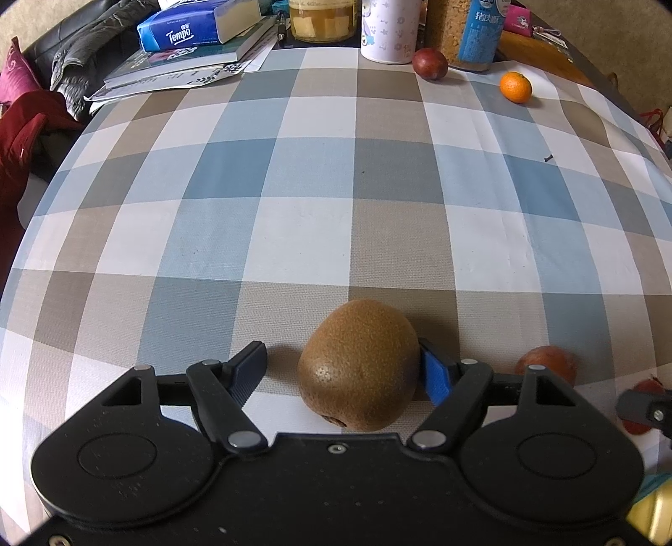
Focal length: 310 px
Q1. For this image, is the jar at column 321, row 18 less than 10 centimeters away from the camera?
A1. No.

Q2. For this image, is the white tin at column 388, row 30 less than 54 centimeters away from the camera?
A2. Yes.

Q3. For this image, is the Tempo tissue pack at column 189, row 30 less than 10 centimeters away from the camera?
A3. No.

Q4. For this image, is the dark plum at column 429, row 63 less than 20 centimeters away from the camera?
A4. No.

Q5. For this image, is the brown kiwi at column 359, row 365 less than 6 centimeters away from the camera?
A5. No.

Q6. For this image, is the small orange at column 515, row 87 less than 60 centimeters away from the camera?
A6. Yes.

